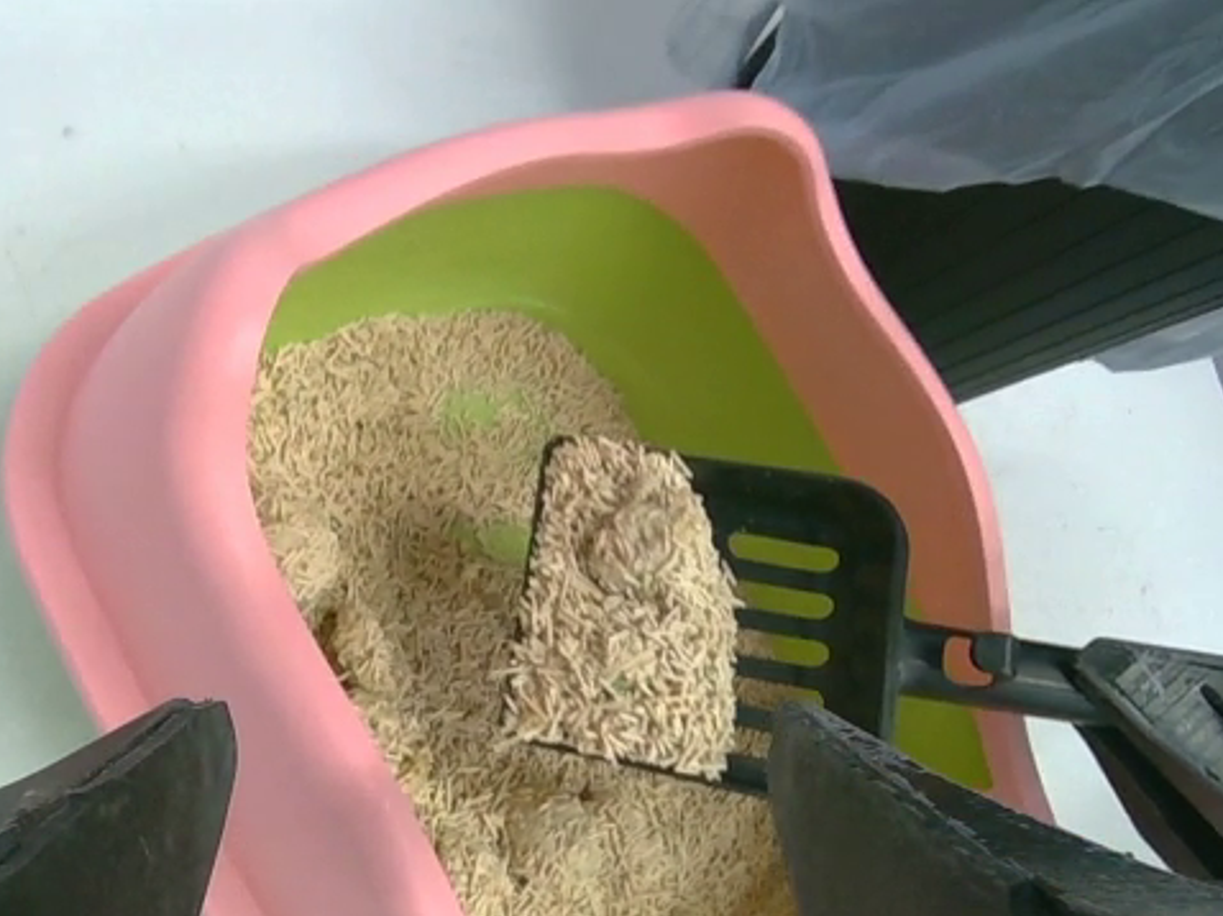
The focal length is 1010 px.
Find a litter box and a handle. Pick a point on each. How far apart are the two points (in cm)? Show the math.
Litter box: pixel (671, 231), depth ≈ 35.5 cm
Handle: pixel (1029, 676), depth ≈ 29.4 cm
Difference across the image ≈ 18.0 cm
Depth difference = 35.5 − 29.4 = 6.1 cm
Total distance = √(difference across the image² + depth difference²) = √(18.0² + 6.1²) = 19.0 cm
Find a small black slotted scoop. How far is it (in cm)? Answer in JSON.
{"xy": [812, 543], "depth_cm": 30.9}
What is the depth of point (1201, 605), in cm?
62.9
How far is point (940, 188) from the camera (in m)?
0.319
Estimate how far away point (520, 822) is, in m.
0.340
